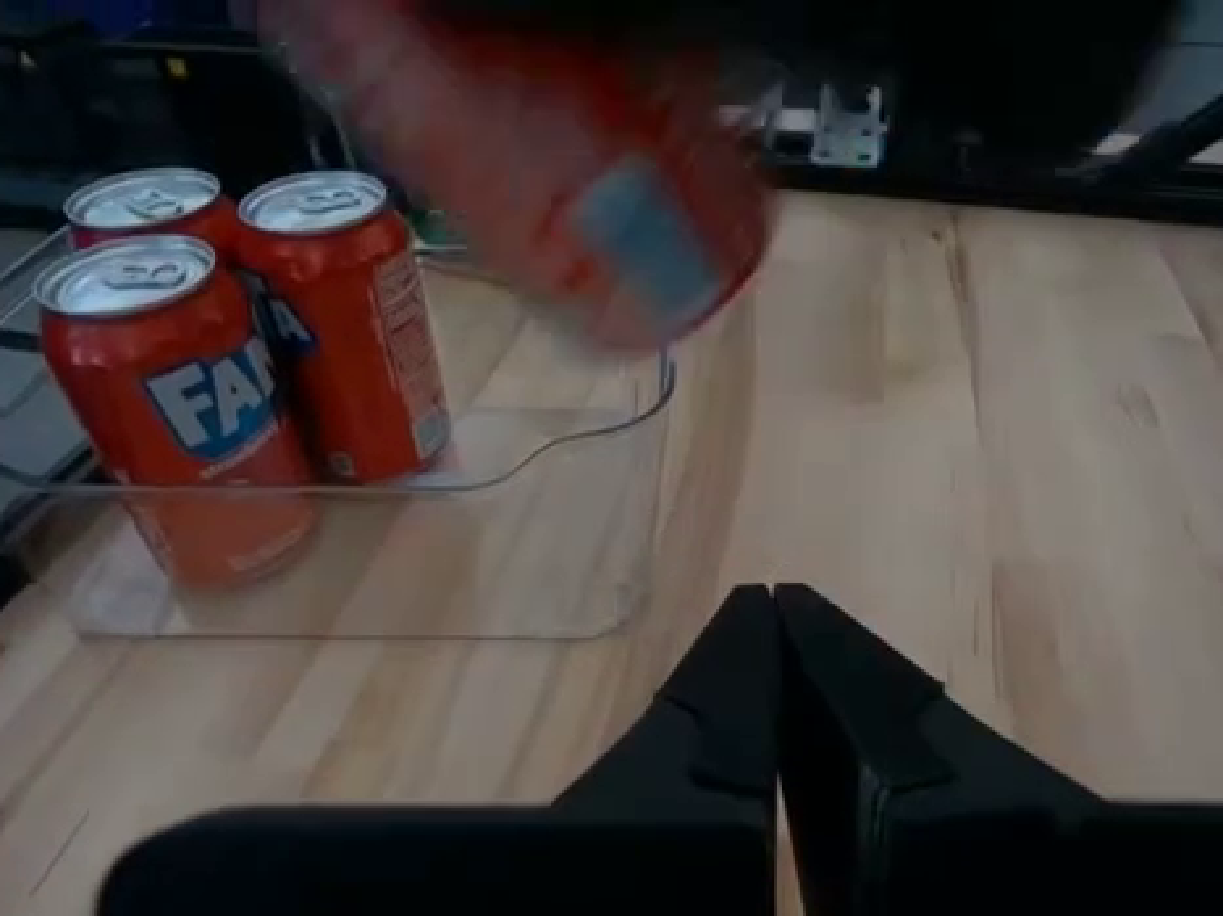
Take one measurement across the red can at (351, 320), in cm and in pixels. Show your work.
Physical span ≈ 12.7 cm
Endpoints: (300, 174), (406, 474)
Span in pixels = √((406 − 300)² + (474 − 174)²) = 318 px
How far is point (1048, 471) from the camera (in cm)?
40.1
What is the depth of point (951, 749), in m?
0.07
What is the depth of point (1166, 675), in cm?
31.2
